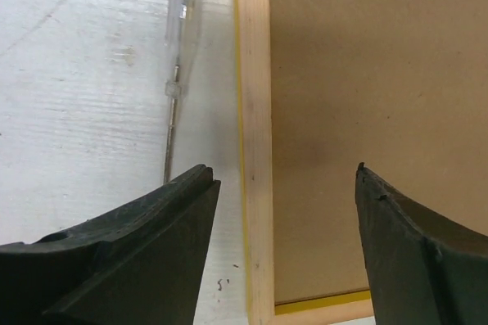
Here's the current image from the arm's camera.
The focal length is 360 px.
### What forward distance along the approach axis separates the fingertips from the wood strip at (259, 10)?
Around 7.7 cm.

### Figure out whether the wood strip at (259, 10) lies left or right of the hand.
Left.

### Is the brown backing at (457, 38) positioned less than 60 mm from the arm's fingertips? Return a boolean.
False

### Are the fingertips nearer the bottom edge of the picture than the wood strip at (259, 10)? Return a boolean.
True.

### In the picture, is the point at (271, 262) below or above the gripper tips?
Below.

